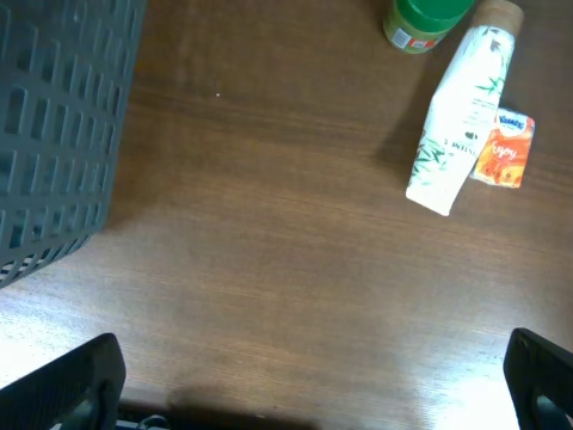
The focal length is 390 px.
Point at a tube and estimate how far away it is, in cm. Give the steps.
Pixel: (457, 127)
Edge pixels: (437, 89), (495, 118)
Span in pixels = sqrt((495 - 437)^2 + (118 - 89)^2) = 65 px
Physical span: about 6.5 cm
Distance = focal length * physical span / span in pixels = 390 * 6.5 / 65 = 39.0 cm
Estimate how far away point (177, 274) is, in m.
0.417
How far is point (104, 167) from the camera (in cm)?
37.7
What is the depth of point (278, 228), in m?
0.420
